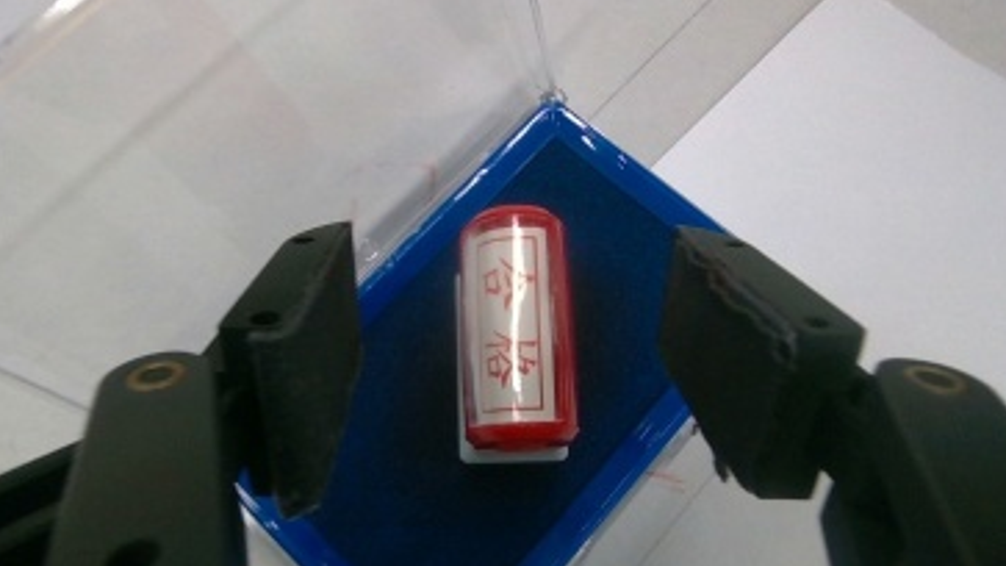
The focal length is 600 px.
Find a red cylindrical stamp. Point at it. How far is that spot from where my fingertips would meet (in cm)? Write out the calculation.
Where the fingertips would meet: at (497, 301), depth ≈ 10.8 cm
Red cylindrical stamp: at (516, 356), depth ≈ 12.0 cm
Ahead = object depth − fingertip depth = 12.0 − 10.8 = 1.2 cm
Right of the fingertips ≈ 0.4 cm
Down from the fingertips ≈ 1.0 cm
Distance = √(ahead² + right² + down²) = √(1.2² + 0.4² + 1.0²) = 1.6 cm
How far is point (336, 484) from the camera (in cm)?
14.3
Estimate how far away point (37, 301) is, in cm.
17.1
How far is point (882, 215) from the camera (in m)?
0.173
